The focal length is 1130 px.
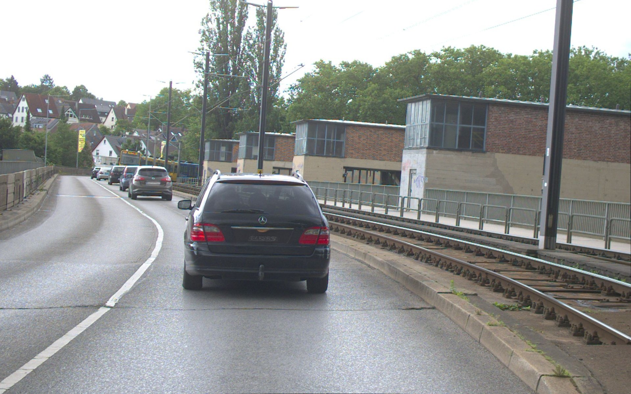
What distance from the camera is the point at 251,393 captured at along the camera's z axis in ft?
25.2

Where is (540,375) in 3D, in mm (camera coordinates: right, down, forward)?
(1622, 1293, 8041)

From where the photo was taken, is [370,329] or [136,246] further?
[136,246]

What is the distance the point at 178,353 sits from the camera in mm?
9341

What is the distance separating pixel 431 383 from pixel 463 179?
44446 millimetres

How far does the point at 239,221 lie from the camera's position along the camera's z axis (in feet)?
40.9

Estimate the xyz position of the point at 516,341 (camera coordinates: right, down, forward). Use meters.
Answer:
(1.70, 1.23, 9.42)

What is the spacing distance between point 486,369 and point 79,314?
14.4 feet

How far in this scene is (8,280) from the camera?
14039 millimetres

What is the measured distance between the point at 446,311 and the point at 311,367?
398 cm

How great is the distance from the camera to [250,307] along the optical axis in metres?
12.3

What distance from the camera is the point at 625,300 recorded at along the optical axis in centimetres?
1373

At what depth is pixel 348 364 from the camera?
8.91m

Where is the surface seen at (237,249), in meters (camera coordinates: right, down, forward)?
(-0.85, 0.63, 12.51)

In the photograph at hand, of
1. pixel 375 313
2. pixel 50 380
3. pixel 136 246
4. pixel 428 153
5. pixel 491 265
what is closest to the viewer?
pixel 50 380

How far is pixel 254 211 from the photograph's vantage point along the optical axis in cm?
1256

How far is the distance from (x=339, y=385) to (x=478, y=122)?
49073mm

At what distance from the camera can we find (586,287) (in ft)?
49.7

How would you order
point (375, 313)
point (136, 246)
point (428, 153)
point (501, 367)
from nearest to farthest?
1. point (501, 367)
2. point (375, 313)
3. point (136, 246)
4. point (428, 153)

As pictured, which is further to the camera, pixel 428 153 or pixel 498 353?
pixel 428 153

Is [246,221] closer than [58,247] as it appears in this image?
Yes

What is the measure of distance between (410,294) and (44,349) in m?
5.82

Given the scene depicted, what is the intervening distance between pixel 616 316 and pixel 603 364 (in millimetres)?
4302
